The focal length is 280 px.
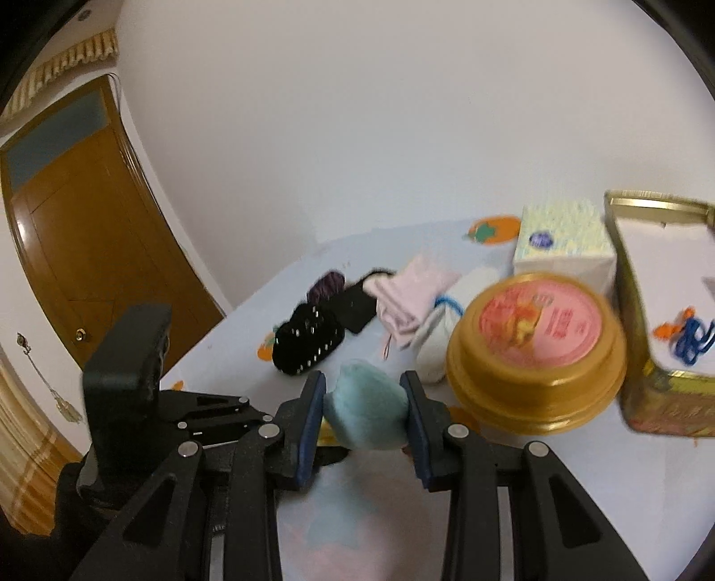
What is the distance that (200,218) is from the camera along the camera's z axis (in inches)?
38.41

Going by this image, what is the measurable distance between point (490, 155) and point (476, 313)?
31.3cm

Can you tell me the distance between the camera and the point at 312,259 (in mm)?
580

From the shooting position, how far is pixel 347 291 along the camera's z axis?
1.136ft

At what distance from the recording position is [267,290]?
541mm

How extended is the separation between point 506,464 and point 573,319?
4.15 inches

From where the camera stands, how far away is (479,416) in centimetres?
13.8

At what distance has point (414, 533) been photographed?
115 millimetres

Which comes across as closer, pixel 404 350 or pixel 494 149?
pixel 404 350

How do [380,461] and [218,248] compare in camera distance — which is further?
[218,248]

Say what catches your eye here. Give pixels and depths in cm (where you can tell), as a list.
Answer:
- tissue box [563,242]: 18.0 cm
- purple scrunchie [329,286]: 35.9 cm
- pink folded cloth [414,293]: 21.9 cm
- wooden door [90,242]
- open gold rectangular tin [662,313]
- pink lid [536,349]: 12.1 cm

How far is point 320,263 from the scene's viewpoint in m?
0.540

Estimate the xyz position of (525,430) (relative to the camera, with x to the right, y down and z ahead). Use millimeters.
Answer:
(90, 64, 115)

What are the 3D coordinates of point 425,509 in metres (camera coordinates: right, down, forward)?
(0.041, 0.117, 0.126)

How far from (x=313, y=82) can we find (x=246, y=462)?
1.852 feet

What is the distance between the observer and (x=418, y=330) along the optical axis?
0.741 feet

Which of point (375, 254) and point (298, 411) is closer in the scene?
point (298, 411)

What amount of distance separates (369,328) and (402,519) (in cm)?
20.1
